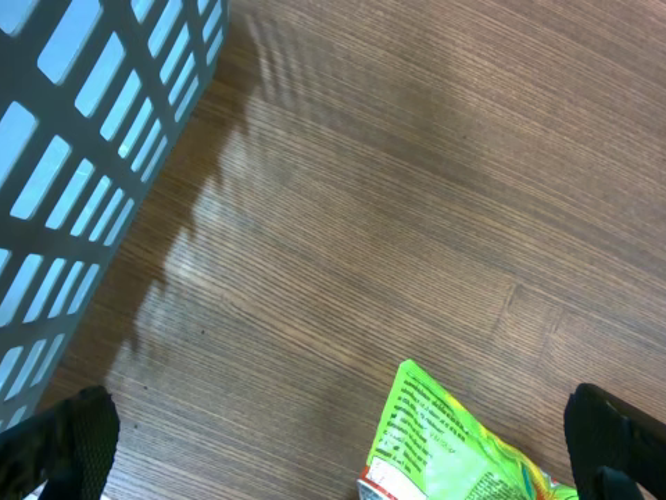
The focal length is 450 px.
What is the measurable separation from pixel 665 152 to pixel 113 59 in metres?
0.356

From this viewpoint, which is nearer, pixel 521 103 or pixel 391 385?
pixel 391 385

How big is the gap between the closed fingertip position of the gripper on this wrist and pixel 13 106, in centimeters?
10.7

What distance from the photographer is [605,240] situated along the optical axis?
30.4 cm

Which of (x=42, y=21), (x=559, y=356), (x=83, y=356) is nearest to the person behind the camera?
(x=42, y=21)

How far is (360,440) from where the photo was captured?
10.71 inches

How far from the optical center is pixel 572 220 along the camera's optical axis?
0.304 meters

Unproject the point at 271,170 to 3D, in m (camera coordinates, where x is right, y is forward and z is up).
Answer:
(-0.040, 0.291, 0.051)

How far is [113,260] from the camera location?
27.4 centimetres

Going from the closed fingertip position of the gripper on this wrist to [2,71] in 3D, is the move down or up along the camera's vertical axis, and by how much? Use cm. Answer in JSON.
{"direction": "up", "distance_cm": 7.4}

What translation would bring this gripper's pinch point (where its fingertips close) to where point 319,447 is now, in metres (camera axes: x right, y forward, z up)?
(-0.009, 0.174, -0.085)

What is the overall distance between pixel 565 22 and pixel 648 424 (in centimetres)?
34.2

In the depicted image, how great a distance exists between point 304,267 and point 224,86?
0.130 m

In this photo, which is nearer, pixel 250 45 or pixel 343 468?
pixel 343 468

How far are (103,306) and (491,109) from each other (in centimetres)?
28.3

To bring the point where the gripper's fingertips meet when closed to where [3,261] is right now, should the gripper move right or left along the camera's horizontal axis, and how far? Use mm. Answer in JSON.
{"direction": "left", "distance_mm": 102}

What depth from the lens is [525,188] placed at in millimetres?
305

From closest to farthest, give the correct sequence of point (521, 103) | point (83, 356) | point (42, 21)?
point (42, 21)
point (83, 356)
point (521, 103)

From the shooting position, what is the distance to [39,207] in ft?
0.473

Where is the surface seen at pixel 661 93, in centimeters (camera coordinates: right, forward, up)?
(24.3, 32.5, 11.6)

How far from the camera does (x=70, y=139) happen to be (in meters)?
0.143

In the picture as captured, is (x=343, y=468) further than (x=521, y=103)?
No

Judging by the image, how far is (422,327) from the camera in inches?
11.23

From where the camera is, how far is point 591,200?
0.308 meters

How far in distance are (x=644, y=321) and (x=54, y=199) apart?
34.5 cm

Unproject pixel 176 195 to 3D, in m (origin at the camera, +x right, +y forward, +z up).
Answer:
(-0.097, 0.284, 0.034)

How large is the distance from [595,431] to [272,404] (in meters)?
0.214
